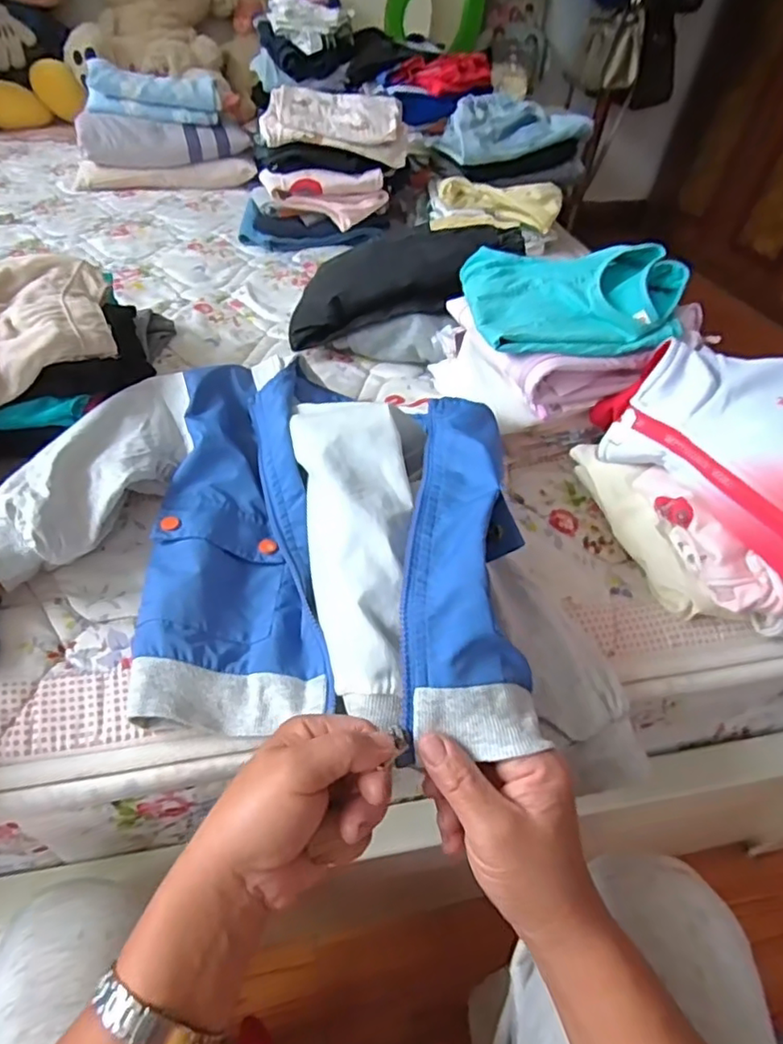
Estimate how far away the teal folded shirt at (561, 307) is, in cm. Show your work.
Edges: (461, 291), (687, 284)
Actual size ≈ 22.5 cm
Apparent size = √((687 − 461)² + (291 − 284)²) = 226 px
Focal length ≈ 600 px
Distance from the camera = focal length × actual size / apparent size = 600 × 22.5 / 226 = 59.7 cm
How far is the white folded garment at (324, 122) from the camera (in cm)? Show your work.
Edges: (259, 117), (408, 142)
Actual size ≈ 24.4 cm
Apparent size = √((408 − 259)² + (142 − 117)²) = 151 px
Distance from the camera = focal length × actual size / apparent size = 600 × 24.4 / 151 = 97.0 cm
